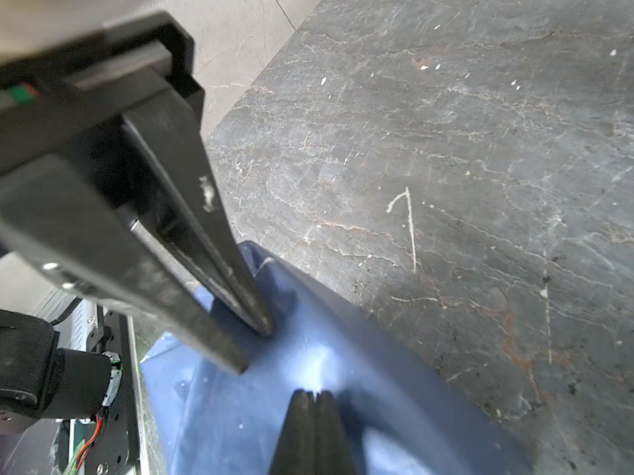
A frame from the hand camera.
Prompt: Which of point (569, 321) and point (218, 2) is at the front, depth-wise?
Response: point (569, 321)

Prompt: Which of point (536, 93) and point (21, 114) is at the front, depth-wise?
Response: point (21, 114)

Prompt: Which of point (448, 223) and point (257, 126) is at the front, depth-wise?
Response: point (448, 223)

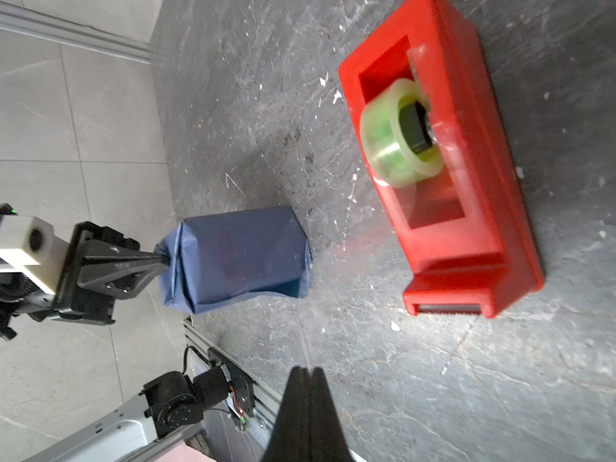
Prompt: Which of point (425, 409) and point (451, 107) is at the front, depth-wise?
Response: point (451, 107)

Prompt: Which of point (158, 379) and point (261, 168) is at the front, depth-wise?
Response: point (261, 168)

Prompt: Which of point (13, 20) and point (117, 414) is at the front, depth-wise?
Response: point (117, 414)

